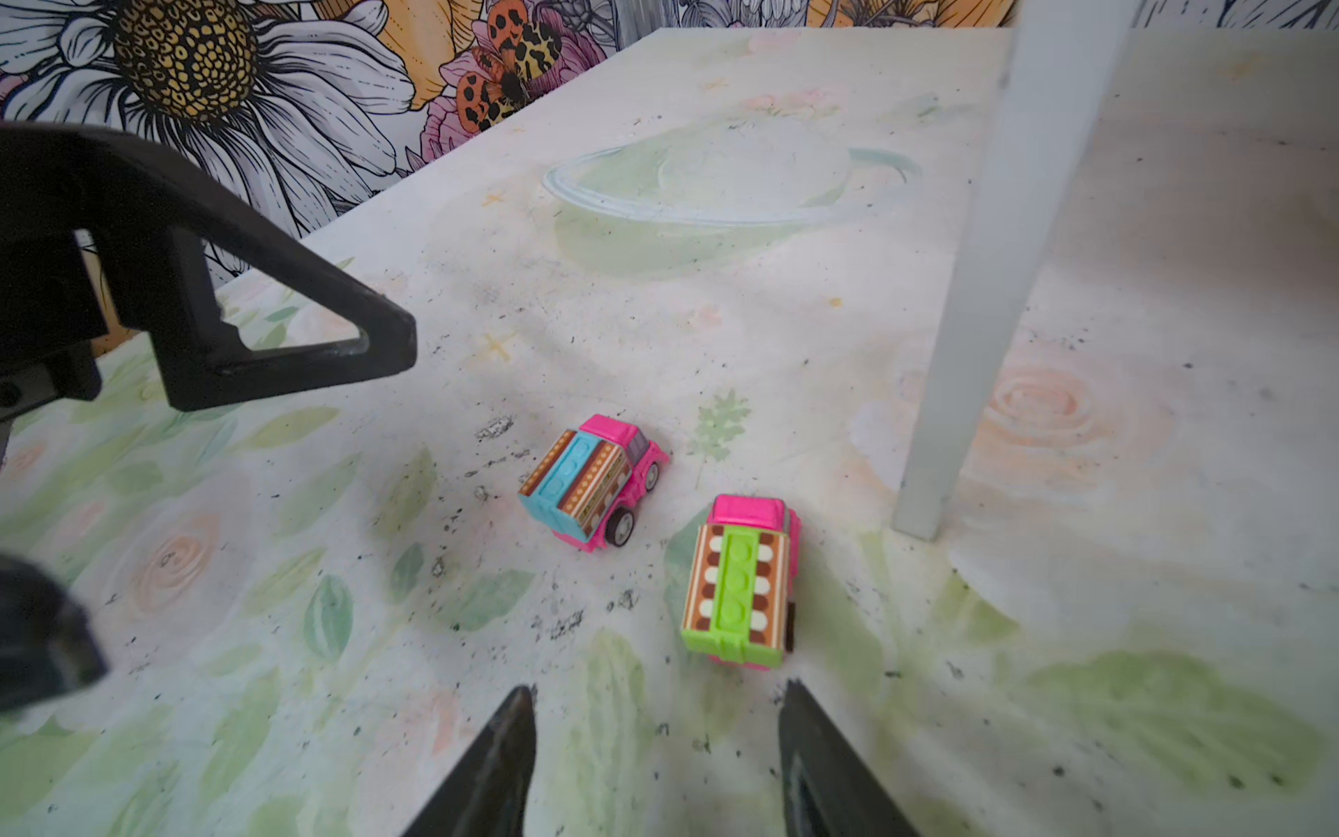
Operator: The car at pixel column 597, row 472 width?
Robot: 44 millimeters
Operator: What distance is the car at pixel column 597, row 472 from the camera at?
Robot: 150 millimeters
